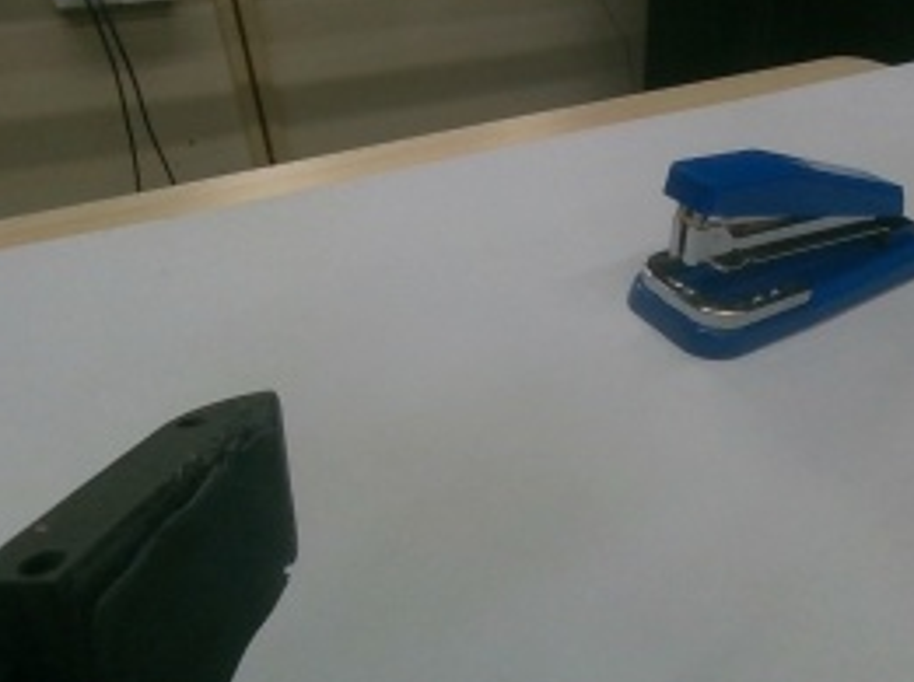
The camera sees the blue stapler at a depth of 29.3 cm.
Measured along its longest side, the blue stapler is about 11.3 cm.
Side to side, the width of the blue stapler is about 6.8 cm.
